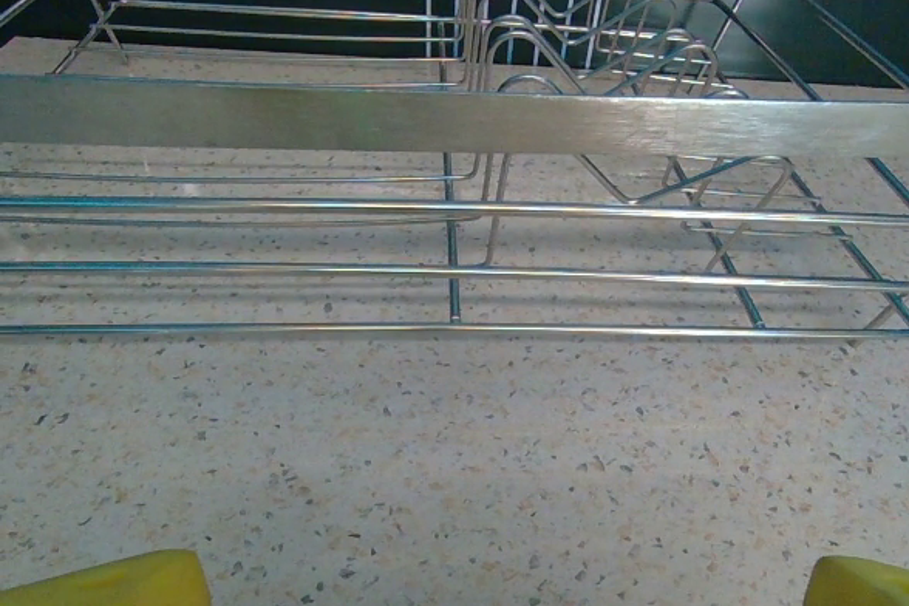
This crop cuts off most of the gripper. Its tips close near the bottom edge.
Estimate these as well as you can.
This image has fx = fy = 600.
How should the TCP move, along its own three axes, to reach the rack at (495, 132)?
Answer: left by 3 mm, up by 59 mm, forward by 77 mm
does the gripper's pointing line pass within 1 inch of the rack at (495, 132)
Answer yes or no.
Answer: no
